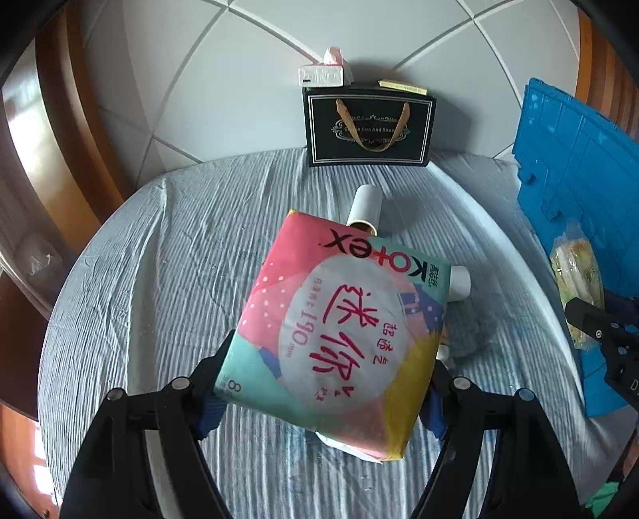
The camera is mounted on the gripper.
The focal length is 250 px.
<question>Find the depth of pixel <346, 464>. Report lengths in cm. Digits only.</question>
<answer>18.6</answer>
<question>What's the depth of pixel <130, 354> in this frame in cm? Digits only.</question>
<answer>25.0</answer>
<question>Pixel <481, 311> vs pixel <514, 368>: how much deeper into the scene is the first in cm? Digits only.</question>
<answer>5.6</answer>
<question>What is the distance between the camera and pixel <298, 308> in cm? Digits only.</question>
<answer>7.8</answer>
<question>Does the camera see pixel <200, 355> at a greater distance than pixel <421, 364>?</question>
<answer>Yep</answer>
